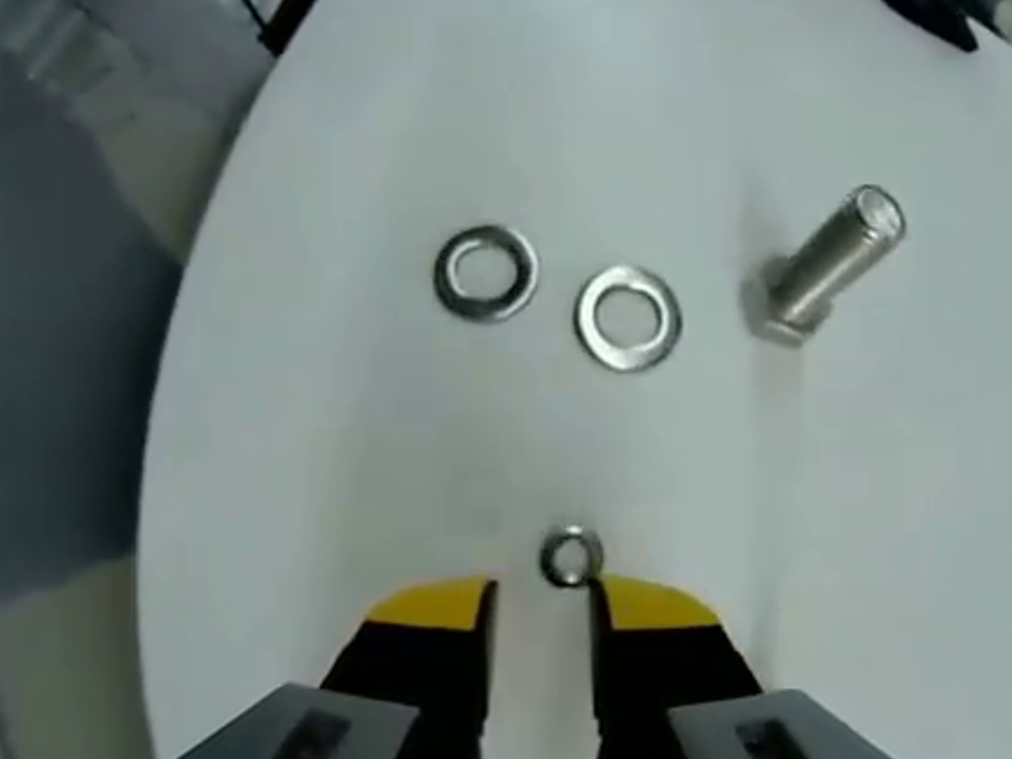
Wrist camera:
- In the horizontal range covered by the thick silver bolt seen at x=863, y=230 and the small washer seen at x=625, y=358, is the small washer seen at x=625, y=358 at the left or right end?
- Left
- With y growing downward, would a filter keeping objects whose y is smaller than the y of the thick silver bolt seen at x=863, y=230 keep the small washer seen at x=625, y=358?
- No
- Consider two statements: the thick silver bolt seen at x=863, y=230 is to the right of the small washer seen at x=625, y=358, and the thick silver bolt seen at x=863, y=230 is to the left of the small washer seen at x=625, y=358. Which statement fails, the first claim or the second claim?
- The second claim
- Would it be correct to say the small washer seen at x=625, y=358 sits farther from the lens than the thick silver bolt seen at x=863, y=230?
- Yes
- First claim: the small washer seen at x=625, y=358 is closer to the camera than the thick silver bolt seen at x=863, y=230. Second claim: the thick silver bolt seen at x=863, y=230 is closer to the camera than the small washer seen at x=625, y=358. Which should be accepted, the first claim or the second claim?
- The second claim
